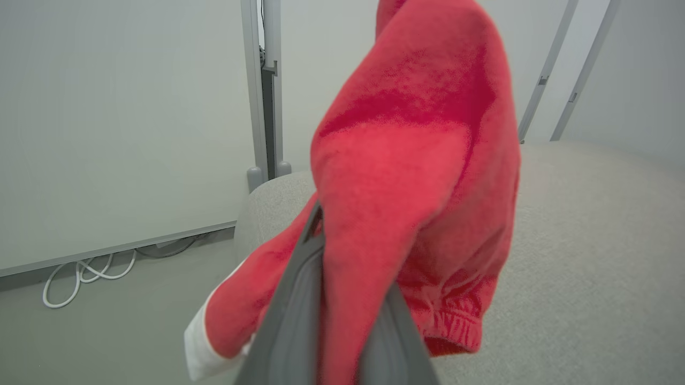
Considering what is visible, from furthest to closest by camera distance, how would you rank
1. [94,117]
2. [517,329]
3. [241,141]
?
1. [241,141]
2. [94,117]
3. [517,329]

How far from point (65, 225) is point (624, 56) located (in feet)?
5.42

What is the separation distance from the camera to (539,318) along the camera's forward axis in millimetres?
219

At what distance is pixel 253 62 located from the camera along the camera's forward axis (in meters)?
0.57

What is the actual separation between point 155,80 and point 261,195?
34.7 cm

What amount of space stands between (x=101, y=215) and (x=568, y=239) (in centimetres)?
87.6

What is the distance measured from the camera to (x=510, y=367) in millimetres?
186

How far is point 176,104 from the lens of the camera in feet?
1.79

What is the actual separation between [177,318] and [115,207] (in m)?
0.29

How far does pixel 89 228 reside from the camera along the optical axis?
23.05 inches

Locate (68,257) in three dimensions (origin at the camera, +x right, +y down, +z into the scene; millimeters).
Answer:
(-648, 159, 595)

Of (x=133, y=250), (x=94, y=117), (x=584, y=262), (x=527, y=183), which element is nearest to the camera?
(x=584, y=262)

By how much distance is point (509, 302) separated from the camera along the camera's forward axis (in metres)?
0.23

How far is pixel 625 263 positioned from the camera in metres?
0.28

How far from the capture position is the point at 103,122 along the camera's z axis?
504mm

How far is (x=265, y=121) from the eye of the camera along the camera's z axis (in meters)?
0.66

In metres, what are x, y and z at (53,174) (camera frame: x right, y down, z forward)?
(-0.583, -0.035, 0.504)

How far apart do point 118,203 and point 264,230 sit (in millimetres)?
481

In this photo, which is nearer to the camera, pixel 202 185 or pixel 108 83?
pixel 108 83

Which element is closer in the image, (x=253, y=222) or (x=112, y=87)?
(x=253, y=222)

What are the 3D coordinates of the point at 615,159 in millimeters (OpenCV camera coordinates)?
(655, -76, 587)

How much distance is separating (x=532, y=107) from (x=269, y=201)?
3.924ft

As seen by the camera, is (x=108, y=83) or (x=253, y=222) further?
(x=108, y=83)
